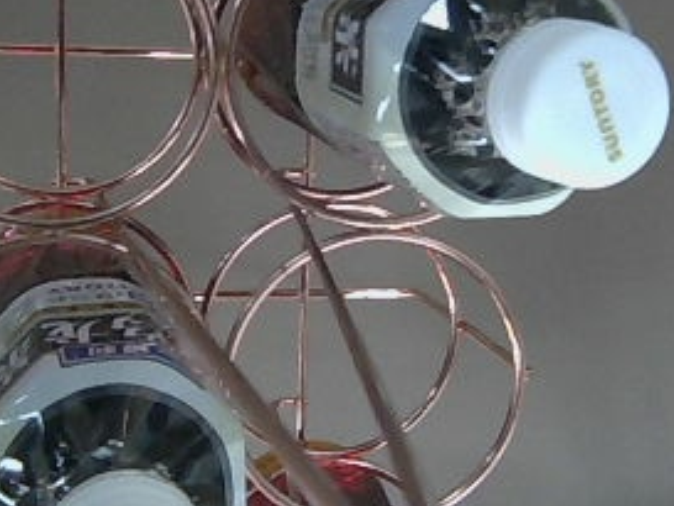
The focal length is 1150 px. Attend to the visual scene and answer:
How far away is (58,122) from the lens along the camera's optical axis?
526mm

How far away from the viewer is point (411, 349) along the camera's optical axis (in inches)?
22.28

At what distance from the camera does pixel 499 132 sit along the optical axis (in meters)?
0.234

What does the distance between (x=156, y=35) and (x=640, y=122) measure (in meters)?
0.345

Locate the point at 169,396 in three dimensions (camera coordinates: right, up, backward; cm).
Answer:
(-4.0, -3.4, -27.2)

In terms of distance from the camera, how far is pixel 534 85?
0.740ft

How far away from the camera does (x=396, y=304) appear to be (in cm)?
56.2

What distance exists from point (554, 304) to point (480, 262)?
0.042 m

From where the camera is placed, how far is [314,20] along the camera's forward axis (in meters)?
0.321

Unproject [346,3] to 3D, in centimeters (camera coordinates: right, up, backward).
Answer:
(0.3, 6.5, -29.8)

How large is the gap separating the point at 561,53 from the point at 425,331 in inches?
13.73

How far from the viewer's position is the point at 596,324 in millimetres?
567

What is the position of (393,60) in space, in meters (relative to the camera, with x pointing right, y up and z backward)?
(0.013, 0.045, -0.265)

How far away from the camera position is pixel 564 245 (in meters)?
0.559

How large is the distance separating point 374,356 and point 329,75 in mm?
281

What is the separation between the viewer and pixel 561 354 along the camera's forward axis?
0.569 metres
